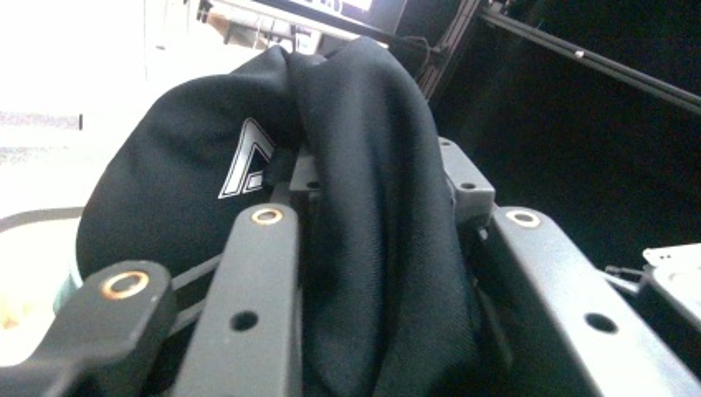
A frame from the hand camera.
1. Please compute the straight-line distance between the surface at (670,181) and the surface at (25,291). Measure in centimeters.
164.1 cm
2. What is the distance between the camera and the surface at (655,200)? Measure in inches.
49.2 in
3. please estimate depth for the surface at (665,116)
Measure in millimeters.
1194 mm
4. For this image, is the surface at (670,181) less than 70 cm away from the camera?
no
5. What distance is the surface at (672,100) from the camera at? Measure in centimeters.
115.9 cm
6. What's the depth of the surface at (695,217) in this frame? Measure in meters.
1.194 m
